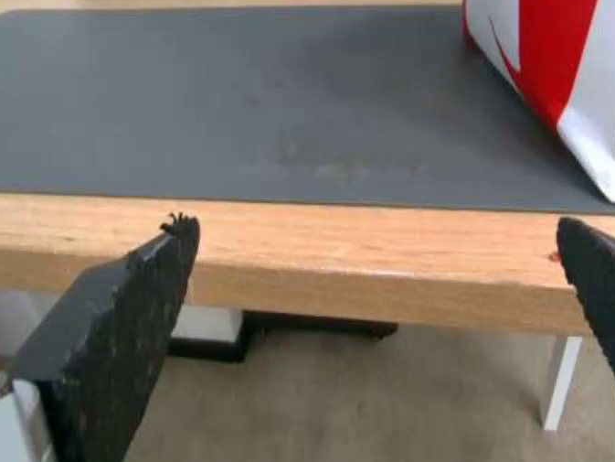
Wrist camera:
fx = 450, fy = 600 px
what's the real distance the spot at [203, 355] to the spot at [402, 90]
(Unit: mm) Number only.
1022

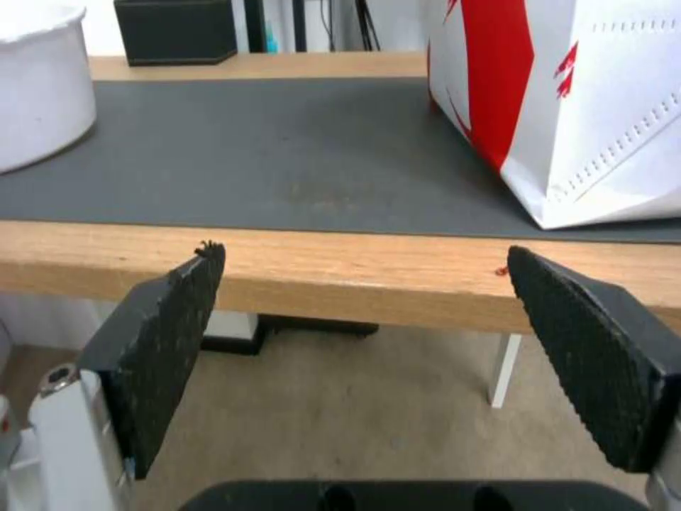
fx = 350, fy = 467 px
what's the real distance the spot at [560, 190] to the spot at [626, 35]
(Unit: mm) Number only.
77

